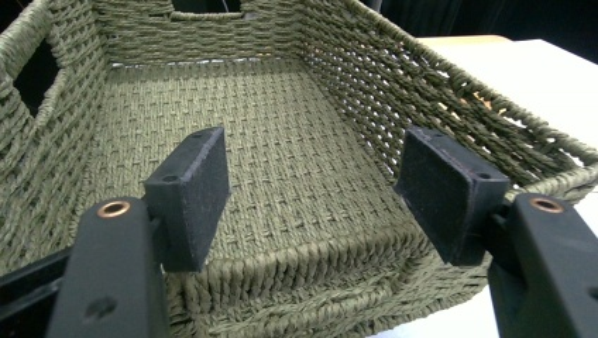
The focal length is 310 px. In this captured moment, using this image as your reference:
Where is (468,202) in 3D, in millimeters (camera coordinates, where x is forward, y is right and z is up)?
(77, 43, -8)

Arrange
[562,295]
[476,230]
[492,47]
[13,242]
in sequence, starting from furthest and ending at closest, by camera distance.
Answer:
[492,47] > [13,242] > [476,230] > [562,295]

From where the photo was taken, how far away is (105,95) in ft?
1.109

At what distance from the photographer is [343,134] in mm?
323

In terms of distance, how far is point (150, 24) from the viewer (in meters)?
0.362

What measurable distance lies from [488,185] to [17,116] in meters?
0.222

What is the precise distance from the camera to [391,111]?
0.260 m

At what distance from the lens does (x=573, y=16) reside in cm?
102.0

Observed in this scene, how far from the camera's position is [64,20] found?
0.248 m

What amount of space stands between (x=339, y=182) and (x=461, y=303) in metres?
0.126

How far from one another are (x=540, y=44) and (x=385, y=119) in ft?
1.952

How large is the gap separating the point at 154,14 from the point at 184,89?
0.304 ft

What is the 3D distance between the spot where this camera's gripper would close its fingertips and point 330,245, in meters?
0.031

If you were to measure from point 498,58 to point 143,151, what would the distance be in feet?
1.969

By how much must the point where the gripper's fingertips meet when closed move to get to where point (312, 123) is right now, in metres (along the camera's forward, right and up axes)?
(0.224, 0.009, 0.045)

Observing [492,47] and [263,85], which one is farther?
[492,47]

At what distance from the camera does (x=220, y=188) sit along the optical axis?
104mm

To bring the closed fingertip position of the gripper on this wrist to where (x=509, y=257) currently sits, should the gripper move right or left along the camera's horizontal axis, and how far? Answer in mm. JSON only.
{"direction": "right", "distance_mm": 43}

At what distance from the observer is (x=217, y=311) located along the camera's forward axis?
0.097 metres

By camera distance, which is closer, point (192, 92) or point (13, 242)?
point (13, 242)

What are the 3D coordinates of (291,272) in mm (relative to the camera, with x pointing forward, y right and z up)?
(93, -3, -32)

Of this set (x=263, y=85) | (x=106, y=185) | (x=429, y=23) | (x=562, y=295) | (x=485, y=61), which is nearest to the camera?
(x=562, y=295)

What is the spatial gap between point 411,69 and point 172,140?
0.220 meters

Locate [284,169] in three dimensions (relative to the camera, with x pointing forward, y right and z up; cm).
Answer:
(27.5, -1.4, 0.0)

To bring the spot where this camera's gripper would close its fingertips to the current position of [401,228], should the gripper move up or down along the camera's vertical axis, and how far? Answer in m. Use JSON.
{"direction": "down", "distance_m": 0.023}

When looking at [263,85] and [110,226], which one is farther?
[263,85]

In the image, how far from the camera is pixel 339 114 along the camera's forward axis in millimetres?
349
